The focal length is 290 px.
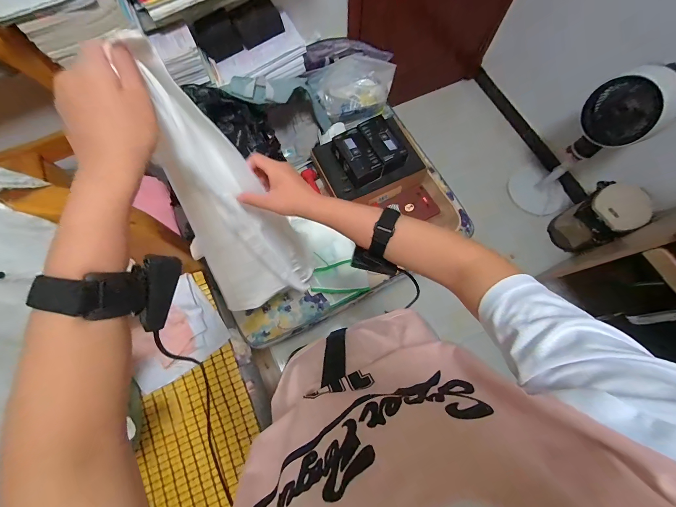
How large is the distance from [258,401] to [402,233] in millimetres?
769

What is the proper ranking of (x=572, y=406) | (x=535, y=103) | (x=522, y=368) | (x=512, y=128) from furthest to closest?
(x=512, y=128) > (x=535, y=103) > (x=522, y=368) > (x=572, y=406)

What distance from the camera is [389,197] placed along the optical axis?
102.3cm

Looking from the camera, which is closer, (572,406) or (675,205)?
(572,406)

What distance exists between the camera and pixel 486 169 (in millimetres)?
1509

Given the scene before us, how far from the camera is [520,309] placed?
0.887ft

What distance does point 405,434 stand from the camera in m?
0.227

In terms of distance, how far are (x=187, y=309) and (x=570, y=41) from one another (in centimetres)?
164.5

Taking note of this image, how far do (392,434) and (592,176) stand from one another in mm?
1565

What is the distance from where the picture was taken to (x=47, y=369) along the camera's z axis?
0.651ft

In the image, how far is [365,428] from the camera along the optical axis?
24.7cm

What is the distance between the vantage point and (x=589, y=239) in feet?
4.252

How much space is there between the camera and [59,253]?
209mm

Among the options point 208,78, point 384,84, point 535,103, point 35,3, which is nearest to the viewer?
point 35,3

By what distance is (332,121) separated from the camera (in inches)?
44.00

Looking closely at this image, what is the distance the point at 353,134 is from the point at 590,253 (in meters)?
1.233

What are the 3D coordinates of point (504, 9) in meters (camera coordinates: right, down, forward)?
(0.799, -1.172, 1.380)

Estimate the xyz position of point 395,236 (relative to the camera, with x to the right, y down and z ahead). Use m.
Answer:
(0.075, -0.023, 0.375)

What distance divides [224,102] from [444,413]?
2.959 feet

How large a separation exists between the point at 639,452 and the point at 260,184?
0.439 meters

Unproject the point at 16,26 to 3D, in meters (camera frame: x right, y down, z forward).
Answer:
(-0.678, -0.480, 0.605)

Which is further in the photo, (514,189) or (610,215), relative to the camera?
(514,189)

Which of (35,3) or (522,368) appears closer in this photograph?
(522,368)
